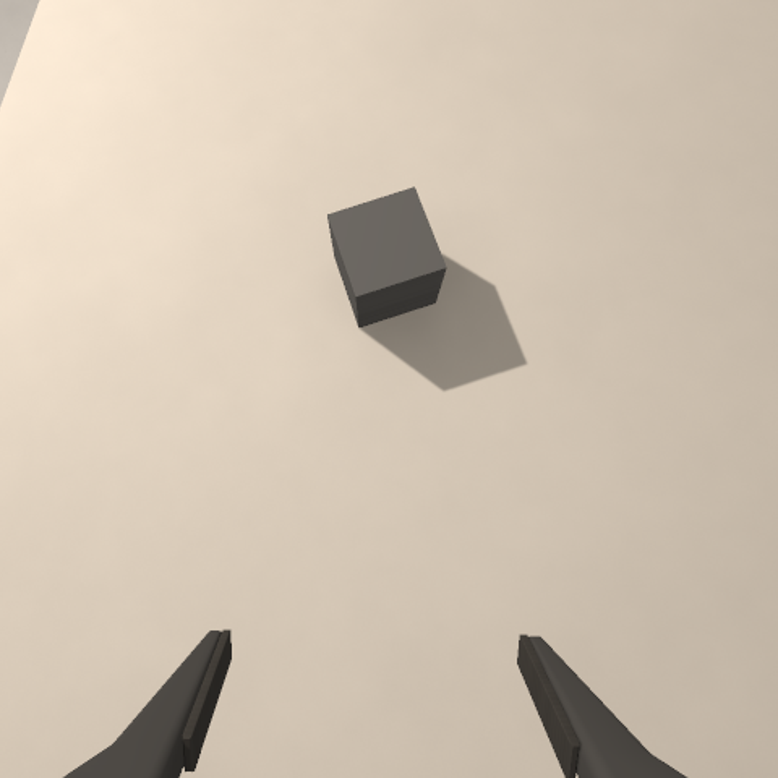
I'm trying to aim at the cube @ column 386, row 256 — tell me the sideways and up/down shift. Tell me briefly. -> Shift it 8 millimetres to the right and 84 millimetres up.
What is the two-direction offset between the gripper axis and the spot at pixel column 289, row 111? Answer in a sentence. -> Move 39 millimetres to the left and 161 millimetres up to align with the spot at pixel column 289, row 111.
Starting from the current fingertip position, how should the arm move in the gripper frame to reach the spot at pixel column 123, row 282? Tell me briefly. -> 118 millimetres to the left, 73 millimetres up and 163 millimetres forward.
How far does the camera sit from the cube @ column 386, row 256? Tell me briefly. -> Around 206 millimetres.
What lateral and vertical jog brings the TCP onto the line toward the spot at pixel column 375, row 169? Answer in a sentence. -> Move 6 millimetres to the right and 129 millimetres up to align with the spot at pixel column 375, row 169.
How far forward along the gripper's axis does the spot at pixel column 375, row 169 sit relative to the gripper's fingertips? Tell me briefly. -> About 182 millimetres, forward only.
